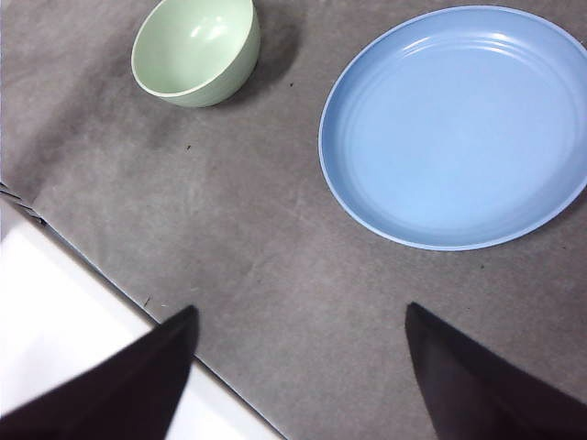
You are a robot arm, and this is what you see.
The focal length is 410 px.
> In this camera frame, is the plate located at column 454, row 128 above or below where the gripper is pointing, i.e. should it move up or down?
Up.
> What's the left-right separation from the fingertips to the plate located at column 454, row 128 in mm?
Right by 121 millimetres.
> remaining TCP advance to the plate located at column 454, row 128 in mm?
228 millimetres.
